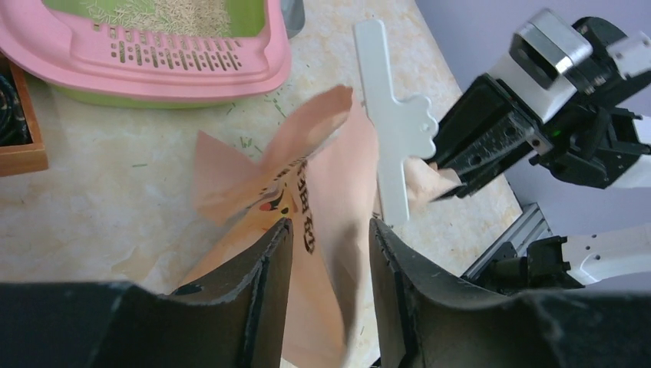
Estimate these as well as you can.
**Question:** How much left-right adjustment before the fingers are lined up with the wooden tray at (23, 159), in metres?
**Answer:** left 0.259 m

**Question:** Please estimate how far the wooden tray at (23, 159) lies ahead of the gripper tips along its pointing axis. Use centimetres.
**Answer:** 11.2 cm

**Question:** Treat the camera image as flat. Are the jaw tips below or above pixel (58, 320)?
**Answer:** above

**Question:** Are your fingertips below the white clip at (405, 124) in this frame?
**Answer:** yes

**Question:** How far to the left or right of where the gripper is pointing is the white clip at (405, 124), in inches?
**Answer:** right 2.0 in

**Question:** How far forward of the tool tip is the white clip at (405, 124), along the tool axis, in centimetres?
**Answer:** 9.8 cm

